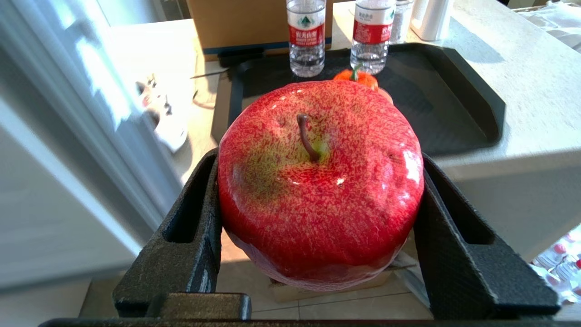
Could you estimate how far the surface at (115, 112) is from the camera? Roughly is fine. 10 inches.
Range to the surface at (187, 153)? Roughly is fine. 18 inches.
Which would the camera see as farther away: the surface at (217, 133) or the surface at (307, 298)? The surface at (307, 298).
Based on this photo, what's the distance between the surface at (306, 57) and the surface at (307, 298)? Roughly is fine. 36 inches.
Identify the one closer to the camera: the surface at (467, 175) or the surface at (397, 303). The surface at (467, 175).
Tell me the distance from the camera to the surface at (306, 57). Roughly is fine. 23 inches.
